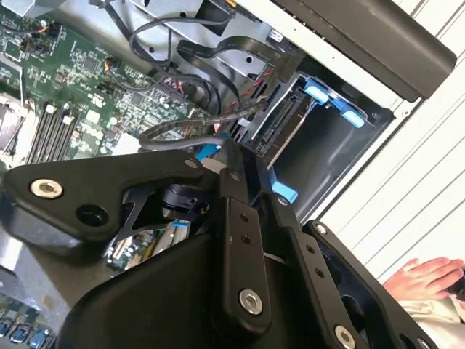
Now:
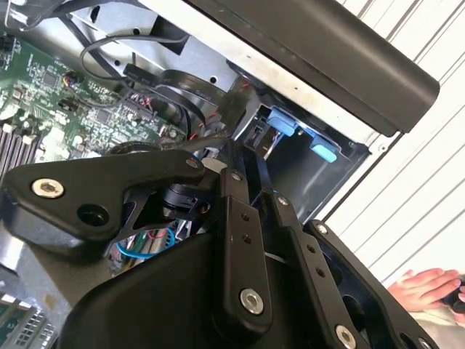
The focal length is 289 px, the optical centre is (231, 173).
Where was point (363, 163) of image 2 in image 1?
[387, 127]
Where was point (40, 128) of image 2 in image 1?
[78, 109]
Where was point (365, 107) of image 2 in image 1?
[392, 76]
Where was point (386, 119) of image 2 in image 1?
[410, 86]
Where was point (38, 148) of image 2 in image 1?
[75, 130]
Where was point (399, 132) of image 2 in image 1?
[421, 98]
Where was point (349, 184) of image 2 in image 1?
[374, 147]
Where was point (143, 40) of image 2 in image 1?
[188, 22]
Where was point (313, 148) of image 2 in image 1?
[343, 114]
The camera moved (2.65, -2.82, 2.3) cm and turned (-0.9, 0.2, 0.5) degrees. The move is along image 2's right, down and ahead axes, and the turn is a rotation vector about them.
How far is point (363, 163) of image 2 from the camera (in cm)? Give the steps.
In image 1: (387, 127)
Lens distortion: small
Corrected for the turn = (387, 127) rotated by (0.9, -0.2, -0.5) degrees = (386, 121)
Disparity in y = 121 - 163 = -42 px
Pixels from centre = 121 - 173 = -52 px
Depth = (focal length · move down - pixels from centre · move ahead) / disparity = (289 · (-2.82) - (-52) · 2.3) / (-42) = (-814.98 - (-119.6)) / (-42) = -695.38 / (-42) = 16.6 cm
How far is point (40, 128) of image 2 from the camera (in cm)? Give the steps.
In image 1: (78, 109)
Lens distortion: small
Corrected for the turn = (78, 109) rotated by (0.9, -0.2, -0.5) degrees = (76, 105)
Disparity in x = 76 - 40 = 36 px
Pixels from centre = 76 - 231 = -155 px
Depth = (focal length · move right - pixels from centre · move ahead) / disparity = (289 · 2.65 - (-155) · 2.3) / 36 = (765.85 - (-356.5)) / 36 = 1122.35 / 36 = 31.2 cm
